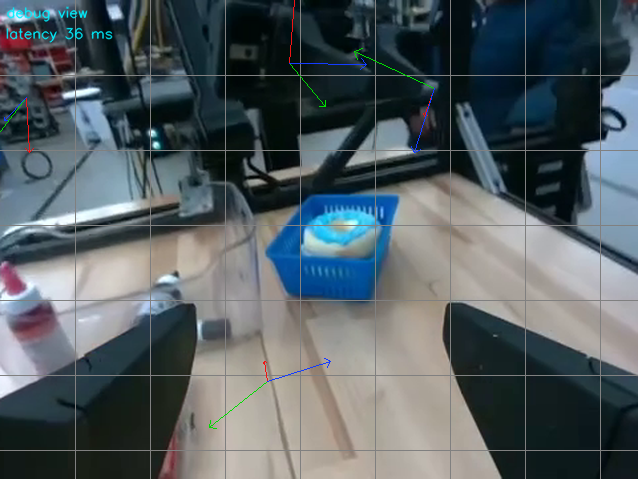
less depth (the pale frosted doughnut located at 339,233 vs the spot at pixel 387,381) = spot at pixel 387,381
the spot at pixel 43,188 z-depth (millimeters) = 3635
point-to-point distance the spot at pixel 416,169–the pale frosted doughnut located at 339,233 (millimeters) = 320
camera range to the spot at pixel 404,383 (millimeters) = 342
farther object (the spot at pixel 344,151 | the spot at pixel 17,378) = spot at pixel 344,151
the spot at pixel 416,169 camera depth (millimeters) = 709
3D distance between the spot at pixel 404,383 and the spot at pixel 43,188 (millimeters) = 4189
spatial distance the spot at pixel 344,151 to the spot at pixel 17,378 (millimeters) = 499
